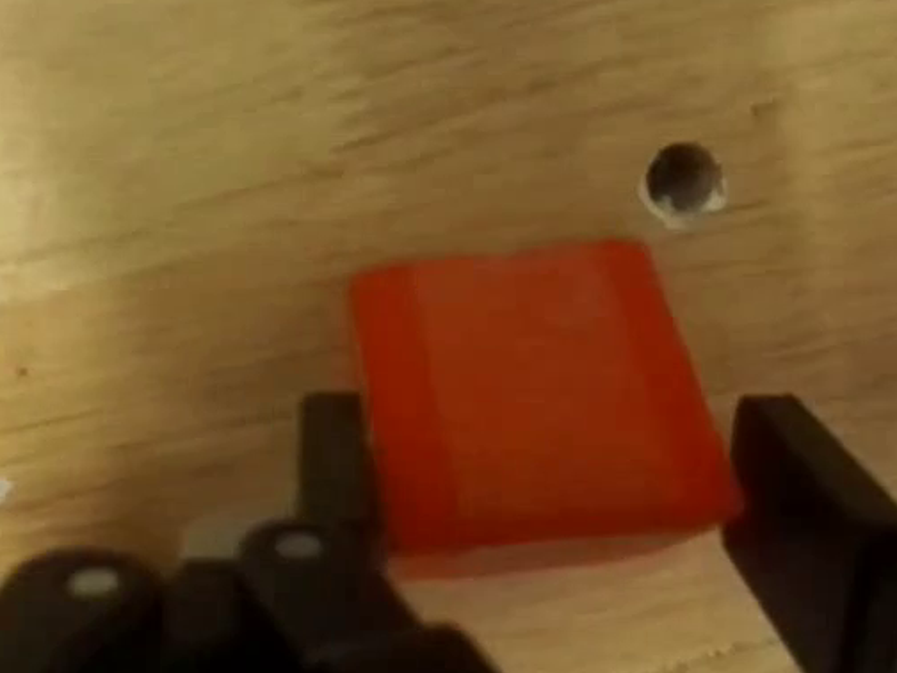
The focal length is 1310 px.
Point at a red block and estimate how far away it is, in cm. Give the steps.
Position in the image: (536, 406)
Endpoints: (369, 419), (698, 380)
Size in pixels = √((698 − 369)² + (419 − 380)²) = 331 px
Actual size ≈ 3.9 cm
Distance = focal length × actual size / size in pixels = 1310 × 3.9 / 331 = 15.4 cm
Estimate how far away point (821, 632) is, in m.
0.140
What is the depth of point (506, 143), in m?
0.169
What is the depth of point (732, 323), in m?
0.177
